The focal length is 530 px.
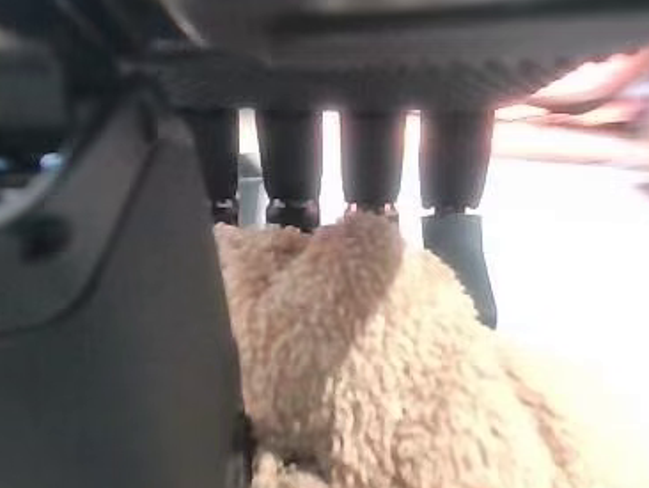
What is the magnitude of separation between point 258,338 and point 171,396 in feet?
0.063

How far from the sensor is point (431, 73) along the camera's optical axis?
7.6 centimetres

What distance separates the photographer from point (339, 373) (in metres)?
0.073

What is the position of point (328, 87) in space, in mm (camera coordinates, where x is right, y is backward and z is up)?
(1, -80, 23)

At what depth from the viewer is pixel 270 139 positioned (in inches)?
5.13

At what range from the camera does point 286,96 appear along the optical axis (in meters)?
0.084

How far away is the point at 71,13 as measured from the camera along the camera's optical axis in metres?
0.051

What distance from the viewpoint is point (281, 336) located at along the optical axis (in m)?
0.078

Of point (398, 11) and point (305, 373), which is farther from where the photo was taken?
point (305, 373)

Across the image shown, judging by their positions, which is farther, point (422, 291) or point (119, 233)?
point (422, 291)

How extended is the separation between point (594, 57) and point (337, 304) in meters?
0.045

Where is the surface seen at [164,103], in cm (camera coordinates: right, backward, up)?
(-1.7, -5.6, 1.5)

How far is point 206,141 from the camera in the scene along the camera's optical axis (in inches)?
4.54

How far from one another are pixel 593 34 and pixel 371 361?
0.153 feet

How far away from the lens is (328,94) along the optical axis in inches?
3.25

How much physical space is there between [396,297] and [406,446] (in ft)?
0.066

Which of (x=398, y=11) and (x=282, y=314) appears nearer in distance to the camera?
(x=398, y=11)

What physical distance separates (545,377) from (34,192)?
66 mm

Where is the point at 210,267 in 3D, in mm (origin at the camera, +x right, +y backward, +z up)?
(-14, -65, -3)

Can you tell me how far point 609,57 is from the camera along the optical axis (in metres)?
0.060
